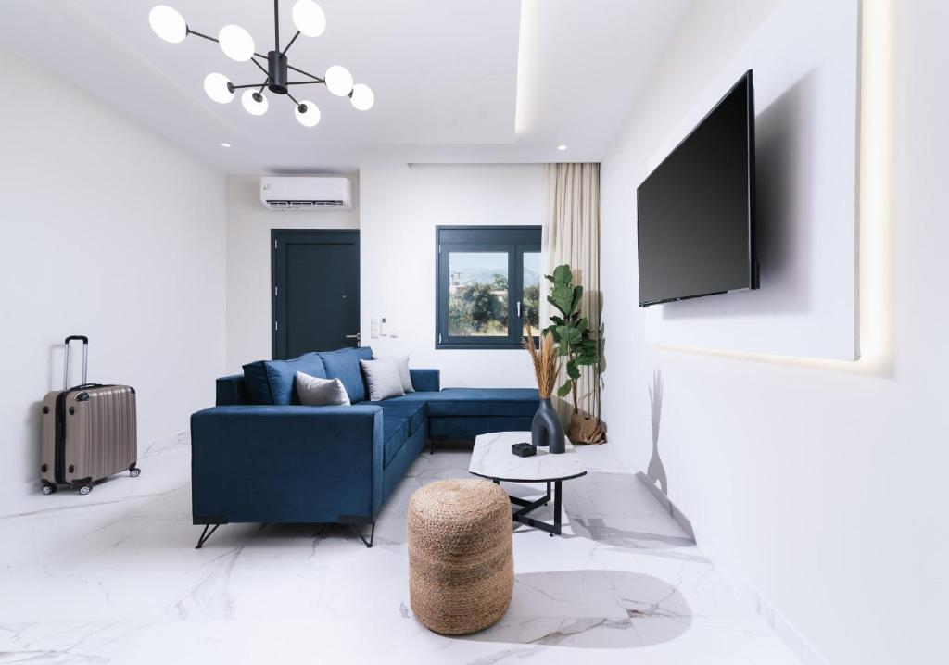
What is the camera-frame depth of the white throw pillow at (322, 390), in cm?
254.1
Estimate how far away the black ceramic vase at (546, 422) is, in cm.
251.4
